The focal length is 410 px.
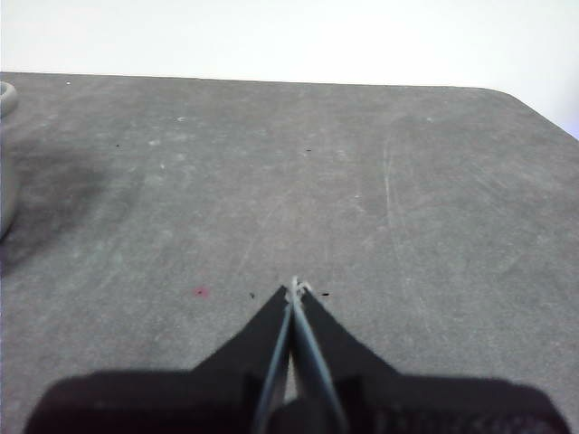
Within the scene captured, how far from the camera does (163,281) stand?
0.982 ft

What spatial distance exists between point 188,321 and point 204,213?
127 mm

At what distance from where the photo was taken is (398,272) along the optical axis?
32.0 cm

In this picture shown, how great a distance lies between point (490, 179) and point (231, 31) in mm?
474

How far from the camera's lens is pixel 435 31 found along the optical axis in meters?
0.686

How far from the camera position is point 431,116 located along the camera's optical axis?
0.623 m

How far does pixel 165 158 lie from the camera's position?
1.520 ft

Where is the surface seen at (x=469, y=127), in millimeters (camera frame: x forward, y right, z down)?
(585, 247, -126)

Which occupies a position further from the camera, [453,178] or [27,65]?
[27,65]

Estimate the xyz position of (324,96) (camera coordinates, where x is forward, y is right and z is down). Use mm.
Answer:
(681, 46, -200)

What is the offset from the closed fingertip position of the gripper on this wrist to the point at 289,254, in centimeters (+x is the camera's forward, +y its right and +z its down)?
(19.9, -0.5, 0.6)

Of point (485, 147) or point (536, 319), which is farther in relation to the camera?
point (485, 147)

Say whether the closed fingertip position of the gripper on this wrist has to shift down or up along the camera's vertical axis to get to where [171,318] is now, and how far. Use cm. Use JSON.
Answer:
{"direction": "down", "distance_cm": 4.3}

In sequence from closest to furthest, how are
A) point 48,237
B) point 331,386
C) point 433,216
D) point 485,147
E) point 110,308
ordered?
point 331,386 < point 110,308 < point 48,237 < point 433,216 < point 485,147

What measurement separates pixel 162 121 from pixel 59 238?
0.264 meters

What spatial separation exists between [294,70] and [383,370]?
0.698 meters

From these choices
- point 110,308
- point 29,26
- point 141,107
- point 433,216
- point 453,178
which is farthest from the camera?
point 29,26

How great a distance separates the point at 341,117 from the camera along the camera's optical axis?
0.601 metres

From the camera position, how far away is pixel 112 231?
0.345m

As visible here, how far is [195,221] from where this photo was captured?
1.194 feet

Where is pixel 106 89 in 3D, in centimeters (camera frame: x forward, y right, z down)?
(64.8, -30.1, -19.9)

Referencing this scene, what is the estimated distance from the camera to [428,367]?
0.821 ft

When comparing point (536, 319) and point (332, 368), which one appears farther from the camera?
point (536, 319)

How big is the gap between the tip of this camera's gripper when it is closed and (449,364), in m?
0.165

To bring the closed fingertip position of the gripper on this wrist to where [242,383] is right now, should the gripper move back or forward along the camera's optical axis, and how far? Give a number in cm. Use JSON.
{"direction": "back", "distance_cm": 7.8}

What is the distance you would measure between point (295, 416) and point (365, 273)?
0.773 feet

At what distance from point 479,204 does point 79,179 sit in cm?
40.4
